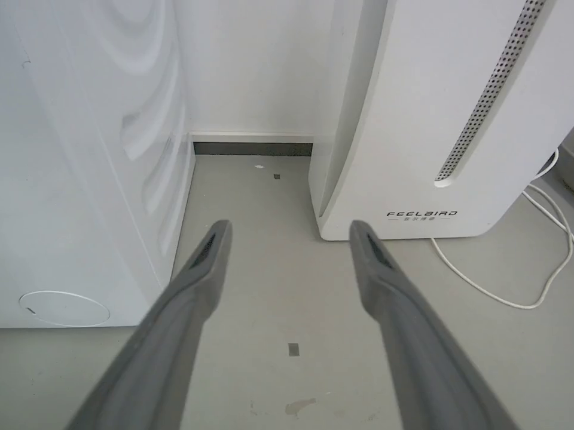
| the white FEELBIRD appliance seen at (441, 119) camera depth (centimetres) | 41.7 |
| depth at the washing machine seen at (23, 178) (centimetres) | 24.1 |
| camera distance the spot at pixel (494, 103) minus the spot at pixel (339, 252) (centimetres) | -21.6 |
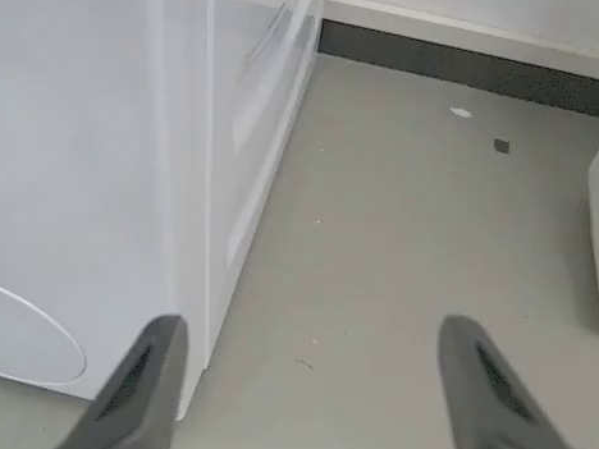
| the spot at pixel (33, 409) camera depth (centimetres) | 41.5 |
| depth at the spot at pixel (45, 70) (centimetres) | 21.6 |
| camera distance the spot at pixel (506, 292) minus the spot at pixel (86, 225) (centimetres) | 27.4 |
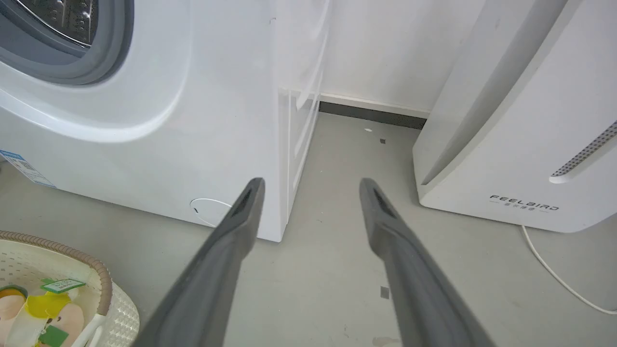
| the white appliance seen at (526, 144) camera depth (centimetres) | 37.5 |
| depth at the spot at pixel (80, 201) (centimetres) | 53.5 |
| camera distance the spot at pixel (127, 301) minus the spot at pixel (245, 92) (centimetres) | 12.0 |
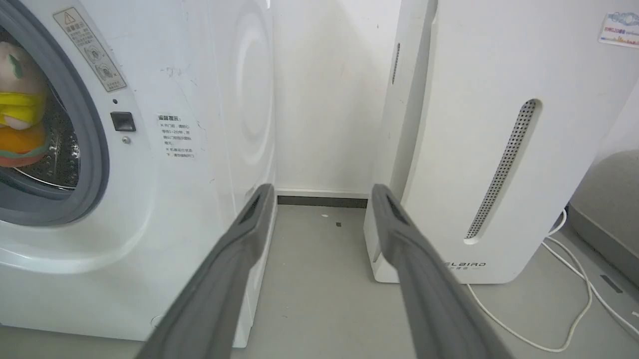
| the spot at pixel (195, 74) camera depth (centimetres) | 23.0 |
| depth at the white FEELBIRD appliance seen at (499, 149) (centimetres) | 43.3 |
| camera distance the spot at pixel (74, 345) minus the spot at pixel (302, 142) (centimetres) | -35.0 |
